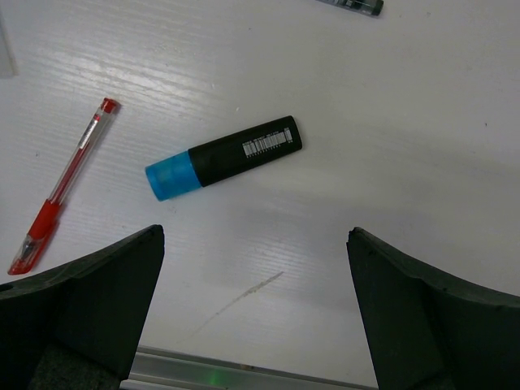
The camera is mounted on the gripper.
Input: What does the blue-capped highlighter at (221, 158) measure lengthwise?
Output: At its longest, the blue-capped highlighter at (221, 158) measures roughly 4.1 in.
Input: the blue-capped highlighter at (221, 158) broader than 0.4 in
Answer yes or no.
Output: yes
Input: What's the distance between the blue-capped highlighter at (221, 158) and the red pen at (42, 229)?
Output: The estimated distance from the red pen at (42, 229) to the blue-capped highlighter at (221, 158) is 5.5 in.
